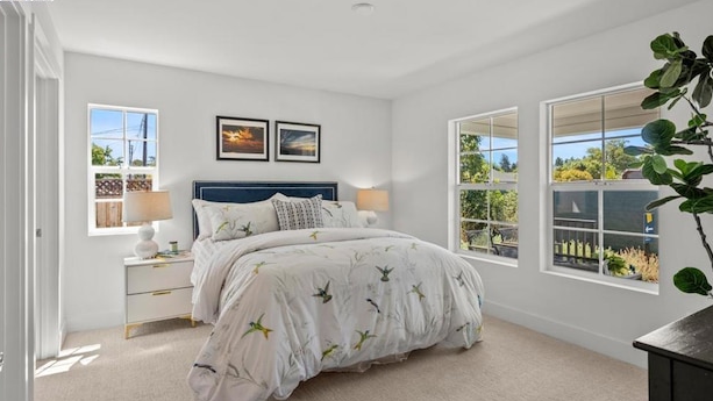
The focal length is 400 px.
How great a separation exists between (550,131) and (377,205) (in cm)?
201

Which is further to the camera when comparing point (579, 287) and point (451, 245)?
point (451, 245)

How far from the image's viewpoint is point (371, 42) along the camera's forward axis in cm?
328

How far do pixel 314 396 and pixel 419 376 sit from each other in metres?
0.70

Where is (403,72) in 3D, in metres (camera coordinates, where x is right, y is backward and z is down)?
(0.48, -4.11, -1.31)

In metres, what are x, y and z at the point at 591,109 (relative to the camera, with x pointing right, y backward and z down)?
(1.92, -3.29, -0.74)

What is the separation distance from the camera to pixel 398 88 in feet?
15.6

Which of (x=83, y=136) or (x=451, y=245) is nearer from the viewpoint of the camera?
(x=83, y=136)

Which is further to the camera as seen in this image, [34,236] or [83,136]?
[83,136]

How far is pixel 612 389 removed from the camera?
2.47 metres

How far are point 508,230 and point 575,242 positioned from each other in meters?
0.65

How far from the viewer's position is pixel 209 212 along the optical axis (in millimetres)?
3626

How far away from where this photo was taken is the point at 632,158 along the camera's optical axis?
3.05m

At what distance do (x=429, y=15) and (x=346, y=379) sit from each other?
2507mm

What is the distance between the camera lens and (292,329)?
2278mm

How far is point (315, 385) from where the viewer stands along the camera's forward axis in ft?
8.20

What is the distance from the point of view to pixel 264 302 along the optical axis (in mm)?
2228

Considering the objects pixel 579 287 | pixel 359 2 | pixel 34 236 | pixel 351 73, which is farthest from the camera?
pixel 351 73

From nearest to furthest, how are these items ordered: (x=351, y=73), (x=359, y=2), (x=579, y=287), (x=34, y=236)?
(x=34, y=236) < (x=359, y=2) < (x=579, y=287) < (x=351, y=73)

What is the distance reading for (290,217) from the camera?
3638 mm

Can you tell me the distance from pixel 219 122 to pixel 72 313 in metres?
2.17

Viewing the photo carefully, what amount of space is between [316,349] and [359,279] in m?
0.50

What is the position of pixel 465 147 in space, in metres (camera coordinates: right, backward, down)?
(1.20, -4.41, -0.59)
